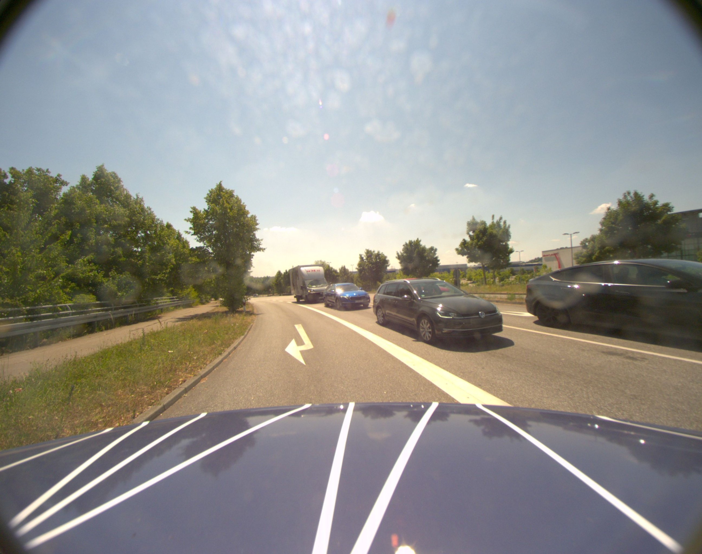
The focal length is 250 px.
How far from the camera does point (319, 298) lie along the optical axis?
63.5 feet

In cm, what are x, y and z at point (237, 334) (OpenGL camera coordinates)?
(-391, -184, -835)

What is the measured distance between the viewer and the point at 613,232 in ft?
72.1

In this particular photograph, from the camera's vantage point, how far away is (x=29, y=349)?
7.20 meters

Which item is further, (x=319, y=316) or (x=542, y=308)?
(x=319, y=316)

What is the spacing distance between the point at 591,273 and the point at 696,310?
5.68 ft

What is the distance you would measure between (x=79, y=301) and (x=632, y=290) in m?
17.0

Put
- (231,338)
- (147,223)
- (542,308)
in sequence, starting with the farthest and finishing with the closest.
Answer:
(147,223), (231,338), (542,308)

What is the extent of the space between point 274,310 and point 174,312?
8.87m

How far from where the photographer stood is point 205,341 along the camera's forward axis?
670cm

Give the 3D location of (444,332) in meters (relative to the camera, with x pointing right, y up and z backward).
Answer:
(1.96, -1.12, -5.25)

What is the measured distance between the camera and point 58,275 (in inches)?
360

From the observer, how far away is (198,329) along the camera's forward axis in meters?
9.19

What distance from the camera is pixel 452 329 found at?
5.28 m

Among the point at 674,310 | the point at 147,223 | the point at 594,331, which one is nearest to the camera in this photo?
the point at 674,310

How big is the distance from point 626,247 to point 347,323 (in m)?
28.1

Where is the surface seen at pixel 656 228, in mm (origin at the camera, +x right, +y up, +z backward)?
(24537, 4137, -19914)

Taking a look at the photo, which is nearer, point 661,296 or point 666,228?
point 661,296

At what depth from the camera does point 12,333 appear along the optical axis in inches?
259

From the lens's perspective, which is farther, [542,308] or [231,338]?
[231,338]

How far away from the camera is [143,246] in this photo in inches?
555

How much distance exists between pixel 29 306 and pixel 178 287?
17.7 metres

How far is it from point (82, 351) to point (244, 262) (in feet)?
35.0
